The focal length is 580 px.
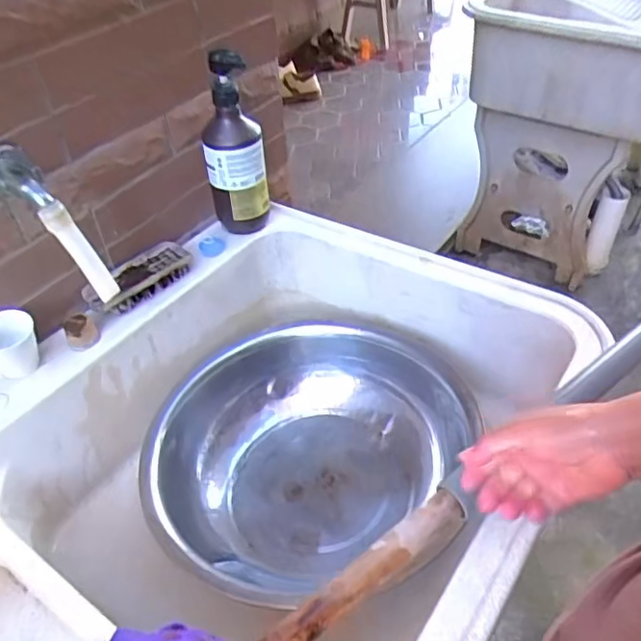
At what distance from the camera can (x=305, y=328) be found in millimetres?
864

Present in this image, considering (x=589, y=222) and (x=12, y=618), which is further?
(x=589, y=222)

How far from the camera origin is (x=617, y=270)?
180.6 cm

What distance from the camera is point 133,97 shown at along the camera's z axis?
704 mm

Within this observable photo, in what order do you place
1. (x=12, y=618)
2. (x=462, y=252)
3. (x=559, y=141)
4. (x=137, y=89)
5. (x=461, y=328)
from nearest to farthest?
(x=12, y=618)
(x=137, y=89)
(x=461, y=328)
(x=559, y=141)
(x=462, y=252)

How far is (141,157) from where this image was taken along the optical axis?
0.740m

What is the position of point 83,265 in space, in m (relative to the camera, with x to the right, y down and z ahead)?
(-0.244, -0.057, 0.598)

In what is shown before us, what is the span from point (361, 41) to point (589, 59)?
5.557ft

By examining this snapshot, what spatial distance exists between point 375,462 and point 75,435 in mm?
399

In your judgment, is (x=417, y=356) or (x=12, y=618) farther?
(x=417, y=356)

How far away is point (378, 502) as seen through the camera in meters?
0.768

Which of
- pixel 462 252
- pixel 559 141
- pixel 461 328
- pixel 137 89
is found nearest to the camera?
pixel 137 89

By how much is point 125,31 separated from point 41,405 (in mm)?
431

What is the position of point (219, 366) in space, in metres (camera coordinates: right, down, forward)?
(-0.144, 0.065, 0.832)

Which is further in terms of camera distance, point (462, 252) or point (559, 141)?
point (462, 252)

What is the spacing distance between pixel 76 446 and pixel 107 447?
48 mm

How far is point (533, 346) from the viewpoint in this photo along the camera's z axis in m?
0.723

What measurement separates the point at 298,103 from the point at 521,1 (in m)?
1.367

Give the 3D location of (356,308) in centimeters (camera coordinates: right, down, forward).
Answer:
(5.6, -1.9, 90.2)

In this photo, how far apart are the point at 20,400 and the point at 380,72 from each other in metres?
2.357

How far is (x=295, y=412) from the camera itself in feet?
2.869

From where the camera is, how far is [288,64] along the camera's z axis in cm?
254.6

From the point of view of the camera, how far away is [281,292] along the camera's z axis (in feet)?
3.114
